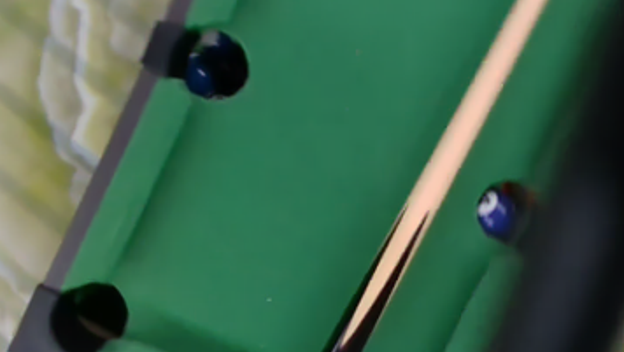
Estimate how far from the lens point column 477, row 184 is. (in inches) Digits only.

16.7

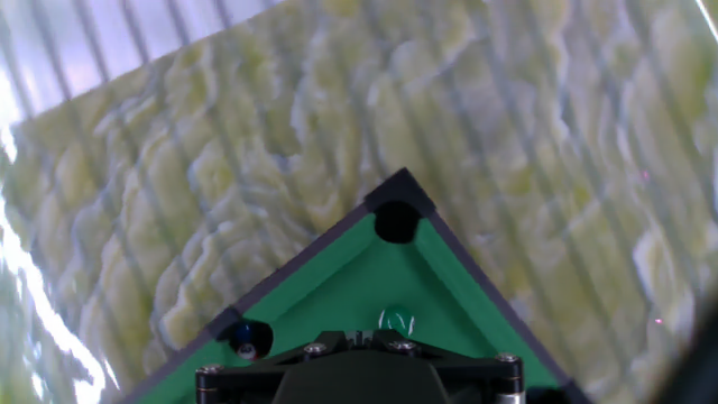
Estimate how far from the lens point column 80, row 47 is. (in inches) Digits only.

18.3

